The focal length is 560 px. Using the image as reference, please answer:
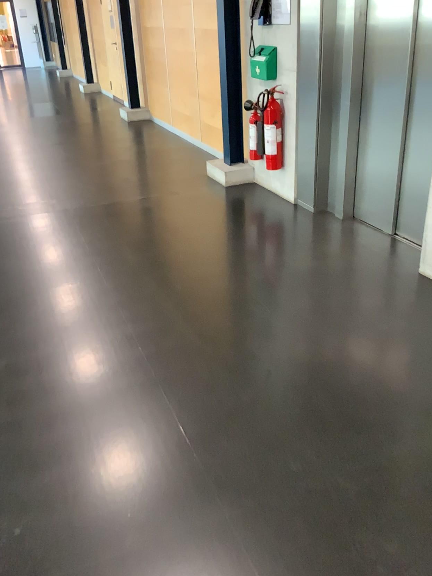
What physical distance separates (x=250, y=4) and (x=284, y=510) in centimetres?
406

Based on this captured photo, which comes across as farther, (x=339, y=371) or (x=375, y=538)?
(x=339, y=371)

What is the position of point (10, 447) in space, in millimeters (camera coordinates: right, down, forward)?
(-803, 625, 2193)

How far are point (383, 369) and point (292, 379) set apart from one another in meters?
0.42

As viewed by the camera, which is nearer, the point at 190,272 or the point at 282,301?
the point at 282,301

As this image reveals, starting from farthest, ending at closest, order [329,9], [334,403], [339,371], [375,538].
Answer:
[329,9], [339,371], [334,403], [375,538]

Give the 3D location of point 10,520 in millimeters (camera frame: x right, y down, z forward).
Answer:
(-686, 778, 1877)

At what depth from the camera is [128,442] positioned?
7.17ft

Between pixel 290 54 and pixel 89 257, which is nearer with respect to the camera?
pixel 89 257

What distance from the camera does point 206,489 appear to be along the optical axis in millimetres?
1952

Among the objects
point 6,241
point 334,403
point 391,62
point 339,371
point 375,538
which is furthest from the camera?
point 6,241

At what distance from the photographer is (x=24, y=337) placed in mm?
2943

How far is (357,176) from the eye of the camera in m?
4.19

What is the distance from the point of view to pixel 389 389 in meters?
2.39

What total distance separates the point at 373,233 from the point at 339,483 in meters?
2.49

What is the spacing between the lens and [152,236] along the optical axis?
419 cm

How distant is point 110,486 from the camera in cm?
198

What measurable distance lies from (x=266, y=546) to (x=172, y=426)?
0.66 meters

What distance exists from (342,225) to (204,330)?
1793 millimetres

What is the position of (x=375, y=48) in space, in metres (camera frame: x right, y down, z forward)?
(1.07, -1.60, 3.69)

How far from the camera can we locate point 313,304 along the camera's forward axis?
313cm

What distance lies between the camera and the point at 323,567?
1.66 m

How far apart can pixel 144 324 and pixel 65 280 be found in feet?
2.70
